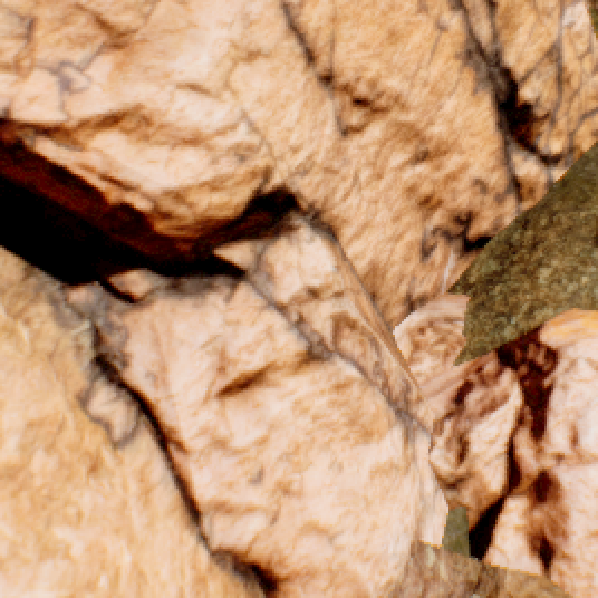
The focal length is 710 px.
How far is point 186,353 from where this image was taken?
14126mm

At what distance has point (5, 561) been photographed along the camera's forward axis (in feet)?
40.9

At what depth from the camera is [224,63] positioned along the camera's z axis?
11.9 metres

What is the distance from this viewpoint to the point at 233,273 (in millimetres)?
14077

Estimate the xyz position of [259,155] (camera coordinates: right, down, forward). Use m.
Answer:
(-0.66, -2.57, 12.66)

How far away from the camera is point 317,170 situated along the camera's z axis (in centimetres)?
1373

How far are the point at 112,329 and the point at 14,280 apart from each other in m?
1.93

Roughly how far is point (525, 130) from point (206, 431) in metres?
10.6

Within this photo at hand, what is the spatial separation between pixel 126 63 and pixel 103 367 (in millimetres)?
5864

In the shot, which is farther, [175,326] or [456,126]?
[456,126]

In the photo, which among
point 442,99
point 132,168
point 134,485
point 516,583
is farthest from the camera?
point 442,99

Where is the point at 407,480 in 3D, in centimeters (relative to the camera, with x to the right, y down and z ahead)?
(220, 335, 1471)

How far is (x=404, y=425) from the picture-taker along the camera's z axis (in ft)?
49.0

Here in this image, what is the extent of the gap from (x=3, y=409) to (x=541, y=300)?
11.4 meters

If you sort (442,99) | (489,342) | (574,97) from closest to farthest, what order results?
(442,99)
(489,342)
(574,97)

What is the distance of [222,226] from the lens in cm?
1312

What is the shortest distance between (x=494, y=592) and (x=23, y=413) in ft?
28.0

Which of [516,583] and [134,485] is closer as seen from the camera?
[516,583]

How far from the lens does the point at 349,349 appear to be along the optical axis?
1429cm

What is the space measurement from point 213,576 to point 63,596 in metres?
2.64

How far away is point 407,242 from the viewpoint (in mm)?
16781

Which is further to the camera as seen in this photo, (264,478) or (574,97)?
(574,97)

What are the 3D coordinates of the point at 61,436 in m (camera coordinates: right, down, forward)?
(-3.82, 2.08, 13.84)
